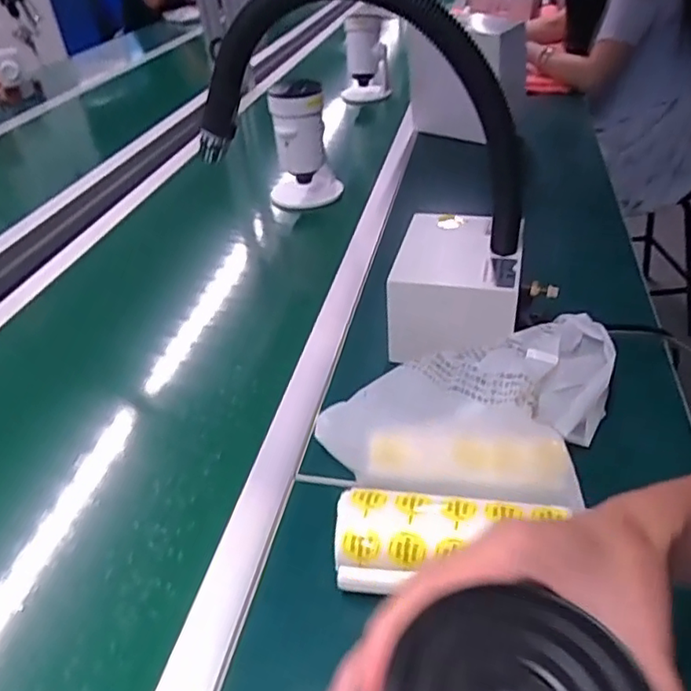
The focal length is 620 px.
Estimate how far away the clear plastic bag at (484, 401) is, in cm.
58.2
